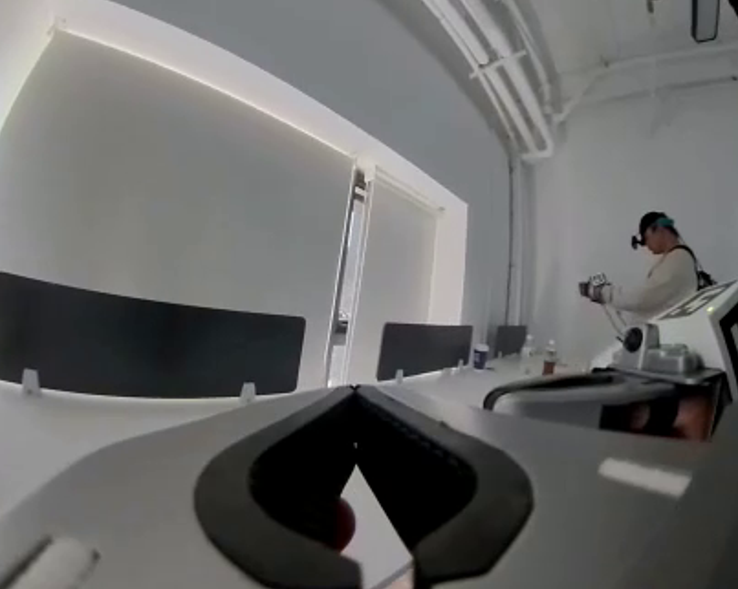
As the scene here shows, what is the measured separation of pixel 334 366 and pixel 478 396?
0.660m

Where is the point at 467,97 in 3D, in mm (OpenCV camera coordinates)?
(844, -1607, 1868)

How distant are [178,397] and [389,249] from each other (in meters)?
1.171

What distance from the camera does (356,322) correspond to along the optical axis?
52.23 inches

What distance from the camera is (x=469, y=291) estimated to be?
179.9cm

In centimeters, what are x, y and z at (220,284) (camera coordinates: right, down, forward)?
(-49.0, -2.5, 84.2)

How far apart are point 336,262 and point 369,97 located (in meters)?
0.777

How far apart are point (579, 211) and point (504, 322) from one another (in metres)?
1.507

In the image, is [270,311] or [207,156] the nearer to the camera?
[207,156]

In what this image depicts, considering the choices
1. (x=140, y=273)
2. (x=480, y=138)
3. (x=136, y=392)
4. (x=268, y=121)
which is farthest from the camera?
(x=480, y=138)

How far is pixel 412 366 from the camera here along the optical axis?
1.239 metres

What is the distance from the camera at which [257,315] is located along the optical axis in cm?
73.9

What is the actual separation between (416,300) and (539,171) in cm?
250.0

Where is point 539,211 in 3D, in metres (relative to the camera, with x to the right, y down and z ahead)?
(1.951, -0.902, 2.766)

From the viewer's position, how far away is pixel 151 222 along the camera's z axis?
26.11 inches

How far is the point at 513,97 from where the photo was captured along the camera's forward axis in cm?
188.0

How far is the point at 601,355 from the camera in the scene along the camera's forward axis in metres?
2.280

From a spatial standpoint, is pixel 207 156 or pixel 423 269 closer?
pixel 207 156

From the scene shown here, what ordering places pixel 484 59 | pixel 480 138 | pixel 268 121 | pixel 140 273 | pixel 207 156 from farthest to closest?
pixel 480 138, pixel 484 59, pixel 268 121, pixel 207 156, pixel 140 273

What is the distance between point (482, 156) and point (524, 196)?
1.023 m

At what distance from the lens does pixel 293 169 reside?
3.275ft

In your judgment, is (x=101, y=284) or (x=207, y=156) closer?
(x=101, y=284)

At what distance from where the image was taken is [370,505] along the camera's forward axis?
0.413 metres
